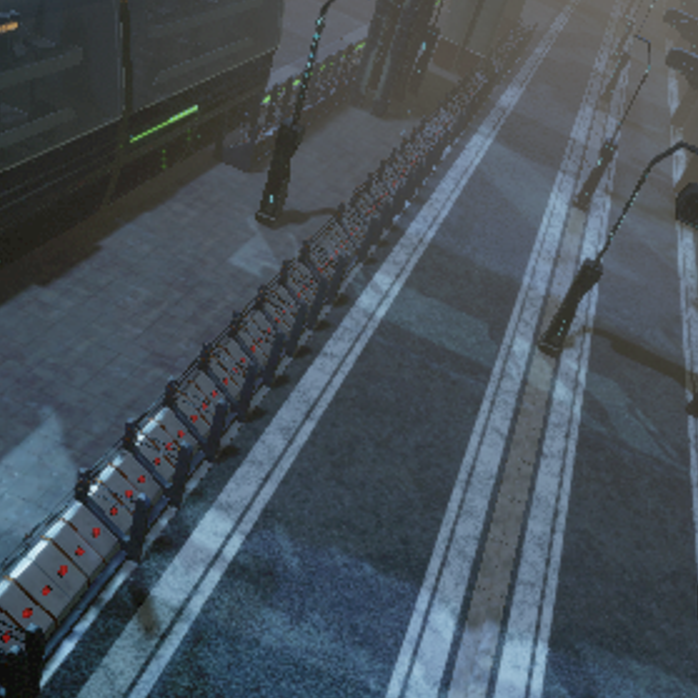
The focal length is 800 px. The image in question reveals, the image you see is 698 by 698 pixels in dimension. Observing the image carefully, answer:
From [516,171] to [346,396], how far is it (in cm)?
1684

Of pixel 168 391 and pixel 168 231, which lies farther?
pixel 168 231

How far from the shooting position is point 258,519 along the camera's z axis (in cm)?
1256

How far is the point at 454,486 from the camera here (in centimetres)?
1452

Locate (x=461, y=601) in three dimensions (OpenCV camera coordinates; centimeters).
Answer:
(182, 410, 1234)

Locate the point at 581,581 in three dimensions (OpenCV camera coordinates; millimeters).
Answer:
(4130, 4151, 13418)

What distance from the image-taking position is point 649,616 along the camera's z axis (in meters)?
13.2

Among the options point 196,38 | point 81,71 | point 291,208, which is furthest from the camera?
point 196,38

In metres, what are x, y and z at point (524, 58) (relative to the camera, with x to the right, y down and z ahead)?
(9.62, -15.26, 44.44)

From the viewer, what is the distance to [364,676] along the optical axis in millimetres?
10705

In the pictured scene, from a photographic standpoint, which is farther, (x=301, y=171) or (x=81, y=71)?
(x=301, y=171)

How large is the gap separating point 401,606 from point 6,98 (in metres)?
13.3

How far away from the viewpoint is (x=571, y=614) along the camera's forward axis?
41.7ft

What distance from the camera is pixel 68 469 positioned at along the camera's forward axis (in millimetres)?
12353

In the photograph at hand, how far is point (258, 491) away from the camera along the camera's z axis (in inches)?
514

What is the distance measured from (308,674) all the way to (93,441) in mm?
5100

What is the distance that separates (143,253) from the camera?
1772 cm

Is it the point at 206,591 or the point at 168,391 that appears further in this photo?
the point at 168,391

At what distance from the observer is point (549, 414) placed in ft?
57.4

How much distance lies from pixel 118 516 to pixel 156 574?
95 cm

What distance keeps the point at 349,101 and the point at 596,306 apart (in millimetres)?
12144

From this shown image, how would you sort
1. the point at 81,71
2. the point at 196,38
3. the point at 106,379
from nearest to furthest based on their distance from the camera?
the point at 106,379
the point at 81,71
the point at 196,38

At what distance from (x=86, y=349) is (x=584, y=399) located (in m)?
10.8
